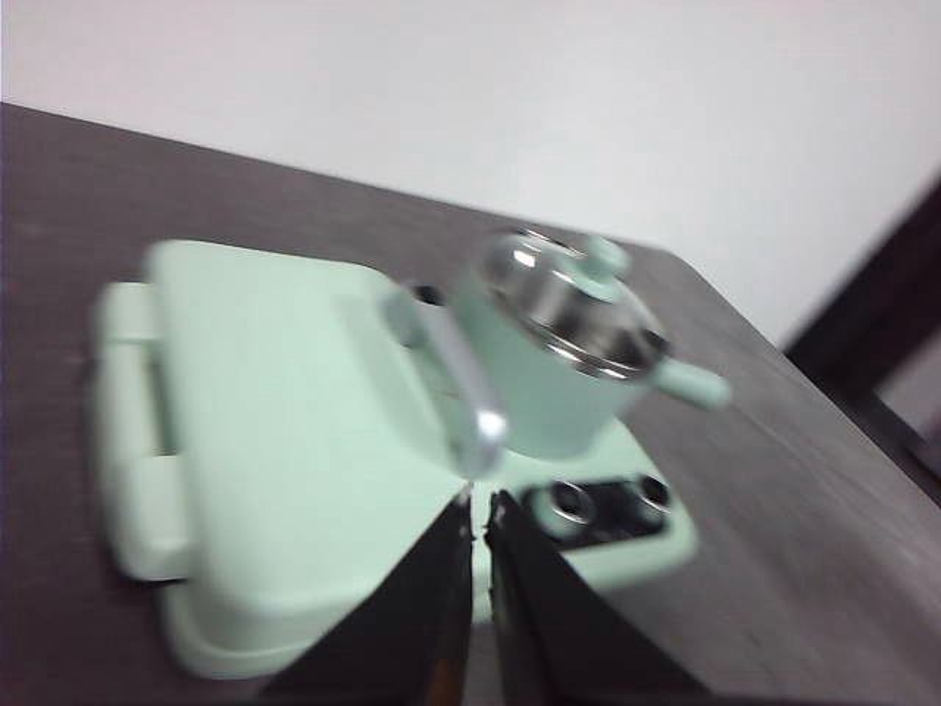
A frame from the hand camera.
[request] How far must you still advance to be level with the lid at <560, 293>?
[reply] 13.0 inches along the approach axis.
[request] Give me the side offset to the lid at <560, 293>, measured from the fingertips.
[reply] 2.1 inches to the right to line up with the lid at <560, 293>.
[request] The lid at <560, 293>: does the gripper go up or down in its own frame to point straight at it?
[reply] To aim directly at the lid at <560, 293>, the end effector must shift, in its own frame, down.
